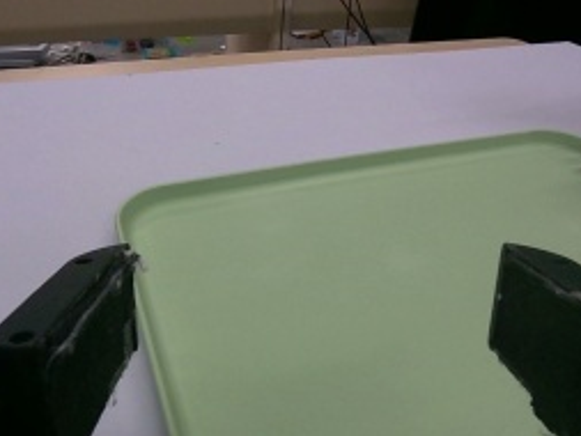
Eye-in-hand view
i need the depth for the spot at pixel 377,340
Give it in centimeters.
about 23.7 centimeters
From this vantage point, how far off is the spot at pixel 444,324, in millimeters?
about 249 millimeters
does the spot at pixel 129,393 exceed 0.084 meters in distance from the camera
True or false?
true
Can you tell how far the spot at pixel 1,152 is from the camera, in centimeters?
about 35.1 centimeters
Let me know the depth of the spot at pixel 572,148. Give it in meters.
about 0.419 meters
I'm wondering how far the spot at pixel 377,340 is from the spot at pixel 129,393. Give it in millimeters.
about 115 millimeters
